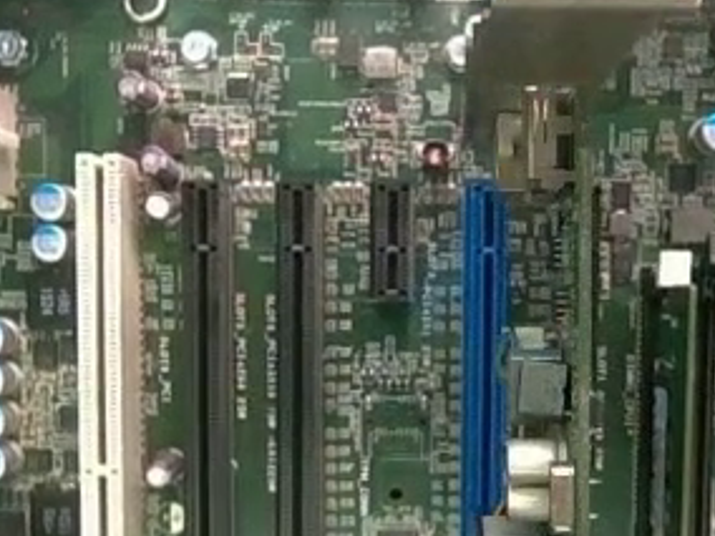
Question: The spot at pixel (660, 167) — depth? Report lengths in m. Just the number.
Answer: 0.219

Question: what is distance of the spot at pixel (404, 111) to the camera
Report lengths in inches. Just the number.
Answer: 8.8

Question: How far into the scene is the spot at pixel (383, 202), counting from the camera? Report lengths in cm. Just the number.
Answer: 21.3

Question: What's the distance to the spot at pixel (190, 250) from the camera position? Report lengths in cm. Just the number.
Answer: 21.9

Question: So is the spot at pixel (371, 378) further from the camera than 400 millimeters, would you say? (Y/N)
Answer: N

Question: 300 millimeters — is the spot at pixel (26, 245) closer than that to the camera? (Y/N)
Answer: Y

